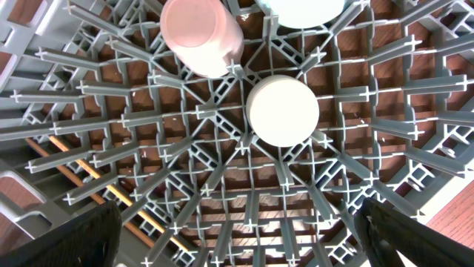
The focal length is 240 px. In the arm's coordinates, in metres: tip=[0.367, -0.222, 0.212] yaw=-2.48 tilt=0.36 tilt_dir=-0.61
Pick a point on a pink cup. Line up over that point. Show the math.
Pink cup: pixel (201, 30)
Spot straight below the gripper: (254, 146)
Gap right in the picture: about -0.039 m
Gap up in the picture: about 0.108 m
Picture right, in the arm's axes = (cos(yaw), sin(yaw)) = (cos(-2.48), sin(-2.48)) = (-0.789, -0.614)
Picture up, in the arm's axes = (-sin(yaw), cos(yaw)) = (0.614, -0.789)
Move = gap right * picture right + gap up * picture up = -0.039 * (-0.789, -0.614) + 0.108 * (0.614, -0.789) = (0.097, -0.061) m
Target = tip + move = (0.367, -0.222) + (0.097, -0.061) = (0.464, -0.283) m
Length of the move = sqrt(0.097^2 + (-0.061)^2) = 0.115 m
Lined up already (within 0.02 m)? 0.115 >= 0.02, so no
